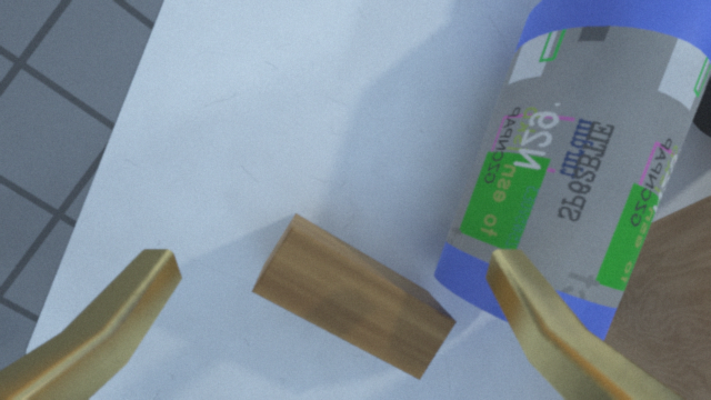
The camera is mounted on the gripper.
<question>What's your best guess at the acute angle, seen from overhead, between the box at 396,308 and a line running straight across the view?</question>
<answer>about 32 degrees</answer>
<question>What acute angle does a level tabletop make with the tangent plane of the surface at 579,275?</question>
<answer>about 10 degrees</answer>
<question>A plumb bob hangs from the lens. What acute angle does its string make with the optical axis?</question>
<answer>about 10 degrees</answer>
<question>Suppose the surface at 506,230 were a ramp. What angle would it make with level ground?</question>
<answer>about 55 degrees</answer>
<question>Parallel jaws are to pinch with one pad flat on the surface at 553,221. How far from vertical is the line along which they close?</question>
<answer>about 34 degrees</answer>
